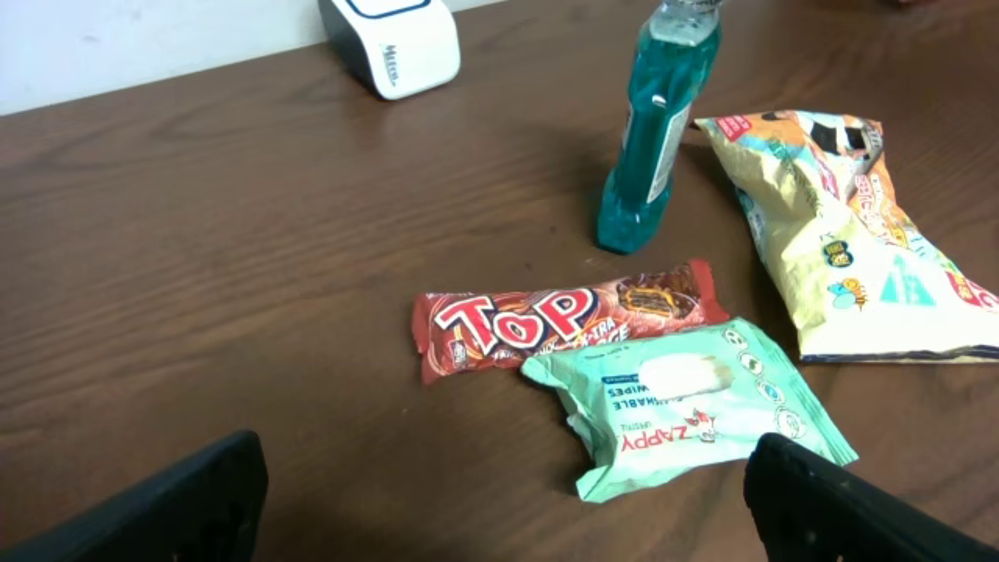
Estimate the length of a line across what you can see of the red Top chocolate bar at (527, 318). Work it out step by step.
Physical span ≈ 16.8 cm
Endpoints: (416, 340), (712, 283)
Apparent span = sqrt((712 - 416)^2 + (340 - 283)^2) = 301 px
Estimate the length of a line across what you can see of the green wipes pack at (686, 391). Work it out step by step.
Physical span ≈ 6.2 cm
Endpoints: (677, 334), (698, 465)
Apparent span = sqrt((698 - 677)^2 + (465 - 334)^2) = 133 px
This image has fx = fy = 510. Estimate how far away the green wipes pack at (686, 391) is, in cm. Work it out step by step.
Distance from the camera = focal length * physical span / apparent span = 510 * 6.2 / 133 = 23.8 cm
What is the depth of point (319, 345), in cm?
27.3
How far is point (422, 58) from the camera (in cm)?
43.2
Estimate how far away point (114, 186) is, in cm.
36.0
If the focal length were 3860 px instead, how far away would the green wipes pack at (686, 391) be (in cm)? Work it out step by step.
Distance from the camera = focal length * physical span / apparent span = 3860 * 6.2 / 133 = 179.9 cm
